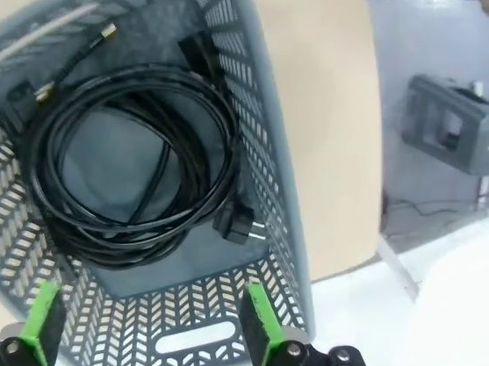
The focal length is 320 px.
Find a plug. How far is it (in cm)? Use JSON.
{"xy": [234, 221], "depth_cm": 29.1}
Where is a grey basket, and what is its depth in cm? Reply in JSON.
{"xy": [117, 323], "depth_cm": 34.1}
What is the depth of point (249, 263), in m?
0.357
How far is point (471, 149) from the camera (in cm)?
85.3
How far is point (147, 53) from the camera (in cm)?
23.3
